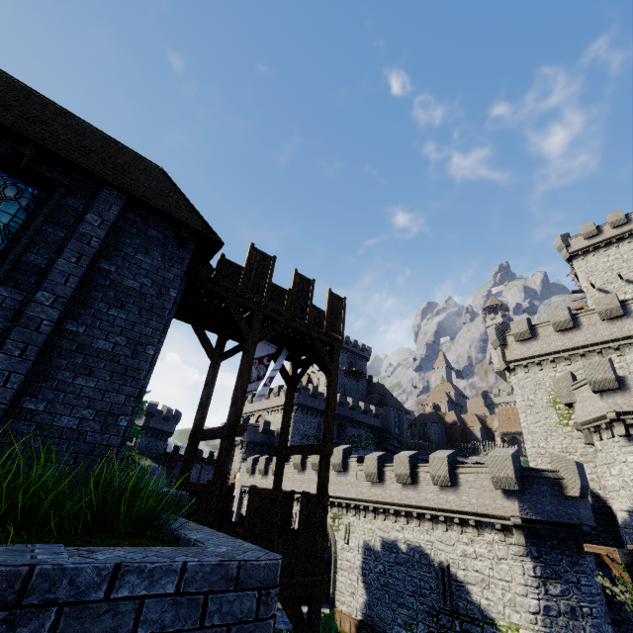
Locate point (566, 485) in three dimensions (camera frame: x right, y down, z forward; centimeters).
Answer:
(1387, 937, 1758)

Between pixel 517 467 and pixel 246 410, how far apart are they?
4927 centimetres

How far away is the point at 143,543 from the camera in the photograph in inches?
111

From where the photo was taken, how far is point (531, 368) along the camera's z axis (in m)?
26.7

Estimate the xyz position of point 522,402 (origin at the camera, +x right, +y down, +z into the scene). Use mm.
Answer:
(17114, 7100, 26266)

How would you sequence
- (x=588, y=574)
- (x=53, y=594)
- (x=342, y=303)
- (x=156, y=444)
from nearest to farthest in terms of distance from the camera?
1. (x=53, y=594)
2. (x=342, y=303)
3. (x=588, y=574)
4. (x=156, y=444)

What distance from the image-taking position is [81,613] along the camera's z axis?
1.83 m

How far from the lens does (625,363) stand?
2225 centimetres

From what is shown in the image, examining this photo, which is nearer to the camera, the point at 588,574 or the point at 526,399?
the point at 588,574

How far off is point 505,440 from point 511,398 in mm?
19349

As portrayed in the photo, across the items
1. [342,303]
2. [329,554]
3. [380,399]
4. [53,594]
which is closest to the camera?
[53,594]

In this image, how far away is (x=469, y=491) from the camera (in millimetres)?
19562

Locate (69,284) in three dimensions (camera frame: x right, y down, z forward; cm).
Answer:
(-464, -61, 596)

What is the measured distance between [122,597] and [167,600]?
0.29 meters

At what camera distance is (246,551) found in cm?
279

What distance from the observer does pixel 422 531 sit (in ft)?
69.8

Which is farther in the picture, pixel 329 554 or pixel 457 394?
pixel 457 394

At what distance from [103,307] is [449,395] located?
8080 cm

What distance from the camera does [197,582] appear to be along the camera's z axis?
2229 mm

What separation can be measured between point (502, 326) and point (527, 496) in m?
15.9

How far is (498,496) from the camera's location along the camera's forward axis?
1831 cm

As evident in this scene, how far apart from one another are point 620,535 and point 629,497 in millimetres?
3508

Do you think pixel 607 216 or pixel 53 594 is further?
pixel 607 216
